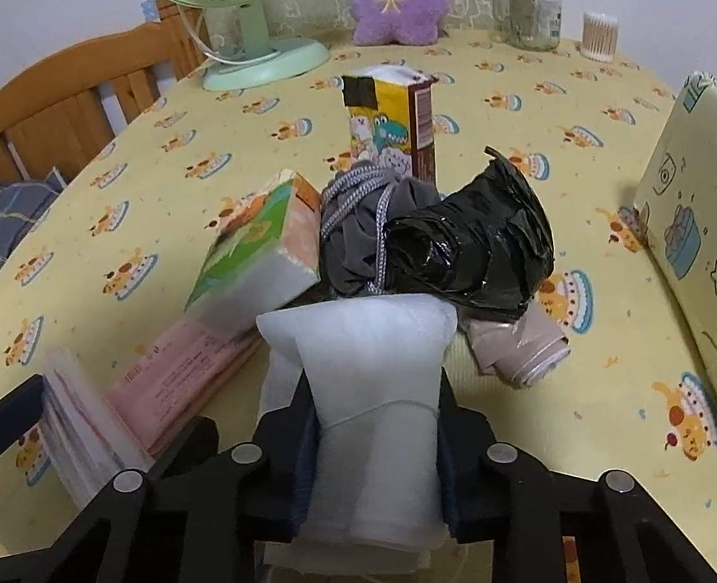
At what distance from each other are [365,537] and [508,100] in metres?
0.353

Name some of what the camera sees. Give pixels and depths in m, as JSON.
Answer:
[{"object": "grey drawstring cloth", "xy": [363, 225], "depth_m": 0.152}, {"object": "folded white foam sheet", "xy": [370, 385], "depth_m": 0.098}, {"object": "pink packet", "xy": [184, 373], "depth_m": 0.148}, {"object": "black plastic bag", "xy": [472, 245], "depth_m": 0.121}, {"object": "beige roll", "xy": [523, 353], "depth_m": 0.129}, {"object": "cartoon carton", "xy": [389, 123], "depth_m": 0.180}]

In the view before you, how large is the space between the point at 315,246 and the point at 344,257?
1.6cm

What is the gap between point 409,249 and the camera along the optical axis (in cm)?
12.7

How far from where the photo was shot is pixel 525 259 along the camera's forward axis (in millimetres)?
124

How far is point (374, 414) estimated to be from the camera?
0.093 metres

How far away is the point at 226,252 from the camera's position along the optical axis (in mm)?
150

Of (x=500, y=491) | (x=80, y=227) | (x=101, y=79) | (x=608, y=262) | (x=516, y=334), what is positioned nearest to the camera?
(x=500, y=491)

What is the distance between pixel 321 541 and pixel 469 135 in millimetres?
271

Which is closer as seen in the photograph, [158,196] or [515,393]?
[515,393]

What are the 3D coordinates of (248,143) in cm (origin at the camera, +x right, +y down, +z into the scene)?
(-9.0, -11.9, 29.6)

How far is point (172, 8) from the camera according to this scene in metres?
0.486

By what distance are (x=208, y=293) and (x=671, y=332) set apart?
0.660ft

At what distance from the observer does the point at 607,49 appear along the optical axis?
1.325 feet

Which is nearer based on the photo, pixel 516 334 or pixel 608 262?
pixel 516 334

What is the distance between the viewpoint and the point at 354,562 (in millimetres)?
85

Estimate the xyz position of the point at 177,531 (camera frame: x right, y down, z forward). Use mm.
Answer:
(-37, 49, 64)

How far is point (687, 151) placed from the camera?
12.2 centimetres
